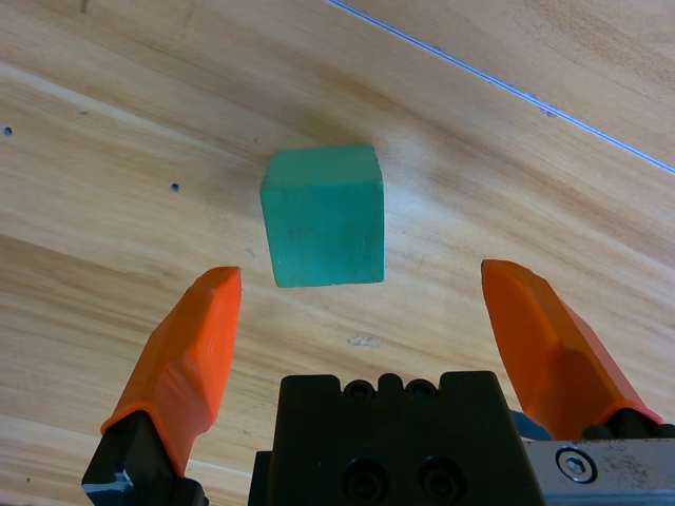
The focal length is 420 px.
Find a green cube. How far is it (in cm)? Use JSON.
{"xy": [322, 216], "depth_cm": 14.0}
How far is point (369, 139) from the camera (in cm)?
16.7
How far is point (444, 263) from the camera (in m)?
0.20
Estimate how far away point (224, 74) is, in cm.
15.4
